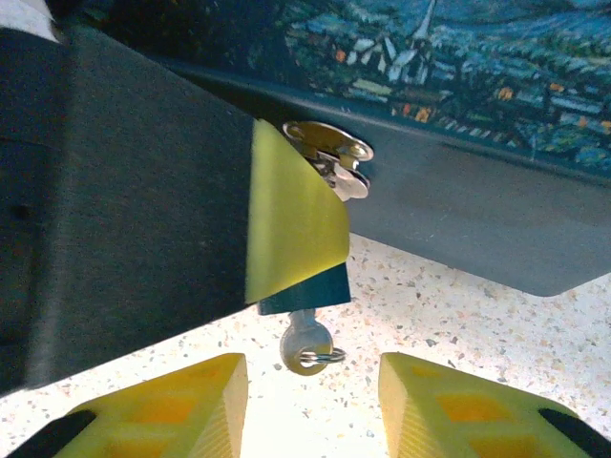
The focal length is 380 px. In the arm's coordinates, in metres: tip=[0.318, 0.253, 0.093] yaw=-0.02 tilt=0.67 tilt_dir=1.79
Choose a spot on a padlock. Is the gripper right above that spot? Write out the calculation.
Padlock: at (304, 290)
Where the gripper would land: (344, 340)
Error right in the picture ≈ -0.001 m
Error up in the picture ≈ 0.020 m
Picture right, in the arm's axes = (cos(yaw), sin(yaw)) = (cos(-0.02), sin(-0.02)) = (1.000, -0.020)
Picture up, in the arm's axes = (-sin(yaw), cos(yaw)) = (0.020, 1.000)
Move = error right · picture right + error up · picture up = -0.001 · (1.000, -0.020) + 0.020 · (0.020, 1.000) = (-0.001, 0.020) m
Goal = tip + move = (0.318, 0.253) + (-0.001, 0.020) = (0.317, 0.273) m
Length of the move = √((-0.001)² + 0.020²) = 0.02002 m
Lined up (within 0.02 m)? 0.02002 ≥ 0.02, so no
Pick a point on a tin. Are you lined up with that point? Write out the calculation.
Tin: at (458, 200)
Where the gripper would land: (344, 340)
Error right in the picture ≈ 0.039 m
Error up in the picture ≈ 0.043 m
Picture right, in the arm's axes = (cos(yaw), sin(yaw)) = (cos(-0.02), sin(-0.02)) = (1.000, -0.020)
Picture up, in the arm's axes = (-sin(yaw), cos(yaw)) = (0.020, 1.000)
Move = error right · picture right + error up · picture up = 0.039 · (1.000, -0.020) + 0.043 · (0.020, 1.000) = (0.040, 0.042) m
Goal = tip + move = (0.318, 0.253) + (0.040, 0.042) = (0.358, 0.295) m
Length of the move = √(0.040² + 0.042²) = 0.058 m
Lined up (within 0.02 m)? 0.058 ≥ 0.02, so no
